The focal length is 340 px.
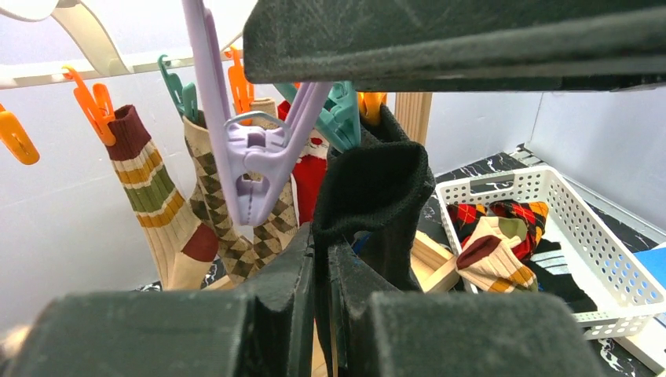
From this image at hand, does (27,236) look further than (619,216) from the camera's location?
No

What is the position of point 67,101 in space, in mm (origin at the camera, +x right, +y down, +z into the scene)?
(-342, -119, 442)

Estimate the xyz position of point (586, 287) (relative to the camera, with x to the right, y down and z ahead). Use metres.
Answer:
(0.388, 0.143, 0.501)

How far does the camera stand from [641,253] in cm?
54.4

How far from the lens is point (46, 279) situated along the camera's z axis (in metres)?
0.563

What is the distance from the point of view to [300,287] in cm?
8.1

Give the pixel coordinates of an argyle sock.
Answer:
(228, 228)

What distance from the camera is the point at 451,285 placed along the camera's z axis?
54.0 centimetres

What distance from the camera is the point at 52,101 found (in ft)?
1.427

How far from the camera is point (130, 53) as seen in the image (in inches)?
17.47

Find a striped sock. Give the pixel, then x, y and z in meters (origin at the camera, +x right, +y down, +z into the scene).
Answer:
[157,212], at (-0.196, 0.024, 0.390)

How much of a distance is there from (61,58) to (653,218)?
0.996 m

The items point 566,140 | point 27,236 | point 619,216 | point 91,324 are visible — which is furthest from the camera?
point 566,140

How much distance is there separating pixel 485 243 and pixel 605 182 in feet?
1.449

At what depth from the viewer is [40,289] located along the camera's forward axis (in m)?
0.568

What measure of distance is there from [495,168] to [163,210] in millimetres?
707

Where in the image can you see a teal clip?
(342,114)

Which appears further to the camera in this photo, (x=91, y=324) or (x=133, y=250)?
(x=133, y=250)

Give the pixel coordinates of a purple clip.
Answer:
(251,157)

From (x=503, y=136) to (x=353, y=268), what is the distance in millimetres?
844

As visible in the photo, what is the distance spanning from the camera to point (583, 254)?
53.2 centimetres

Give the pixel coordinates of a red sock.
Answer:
(314, 169)
